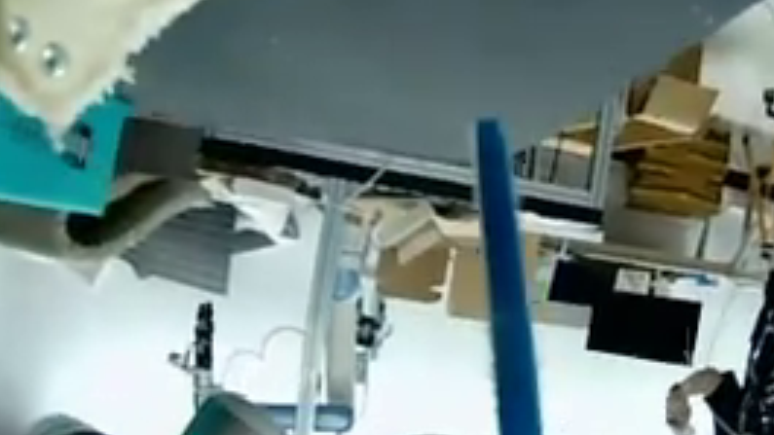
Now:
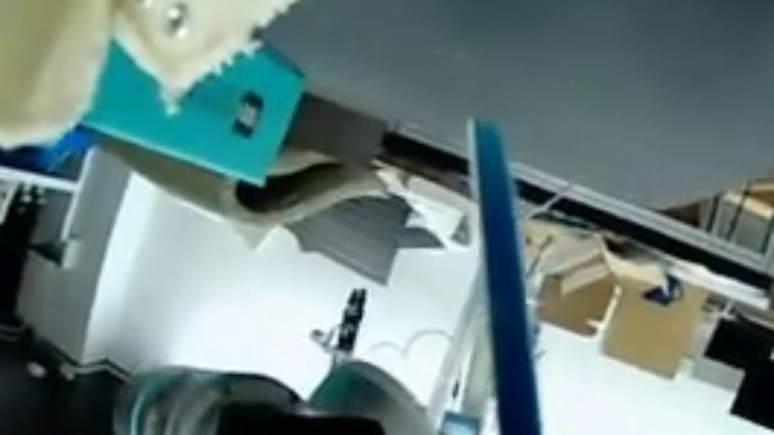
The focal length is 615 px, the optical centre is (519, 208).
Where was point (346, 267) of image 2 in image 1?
[184, 284]
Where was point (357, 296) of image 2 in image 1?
[204, 310]
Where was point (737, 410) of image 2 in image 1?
[592, 345]
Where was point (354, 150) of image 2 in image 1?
[177, 163]
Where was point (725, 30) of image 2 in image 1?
out of view
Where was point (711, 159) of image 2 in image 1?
[530, 108]
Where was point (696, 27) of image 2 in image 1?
out of view
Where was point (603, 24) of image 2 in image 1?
[421, 3]
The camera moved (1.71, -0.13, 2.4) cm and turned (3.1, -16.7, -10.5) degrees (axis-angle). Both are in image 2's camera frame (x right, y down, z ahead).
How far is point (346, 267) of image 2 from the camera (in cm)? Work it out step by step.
In image 1: (184, 284)
Lens distortion: too large to triangulate
Depth ≈ 341.8 cm
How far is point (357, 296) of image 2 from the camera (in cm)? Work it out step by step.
In image 1: (204, 310)
Lens distortion: too large to triangulate
Depth ≈ 193.8 cm
